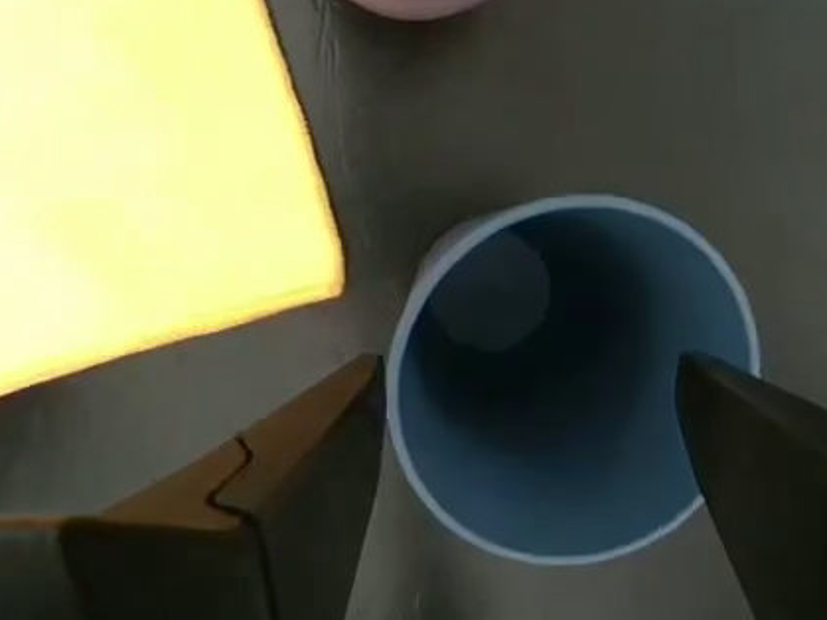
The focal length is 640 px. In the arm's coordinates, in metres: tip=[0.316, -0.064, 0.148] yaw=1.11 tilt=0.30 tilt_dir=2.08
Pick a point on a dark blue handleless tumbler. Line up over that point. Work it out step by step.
Dark blue handleless tumbler: at (571, 378)
Spot straight below the gripper: (440, 285)
Gap right in the image ≈ 0.040 m
Gap up in the image ≈ -0.028 m
Image right, in the arm's axes = (cos(yaw), sin(yaw)) = (cos(1.11), sin(1.11)) = (0.445, 0.896)
Image up, in the arm's axes = (-sin(yaw), cos(yaw)) = (-0.896, 0.445)
Move = gap right × image right + gap up × image up = 0.040 × (0.445, 0.896) + (-0.028) × (-0.896, 0.445) = (0.043, 0.023) m
Goal = tip + move = (0.316, -0.064) + (0.043, 0.023) = (0.359, -0.041) m
Distance to move = √(0.043² + 0.023²) = 0.049 m
Lined up before moving (within 0.02 m)? 0.049 ≥ 0.02, so no
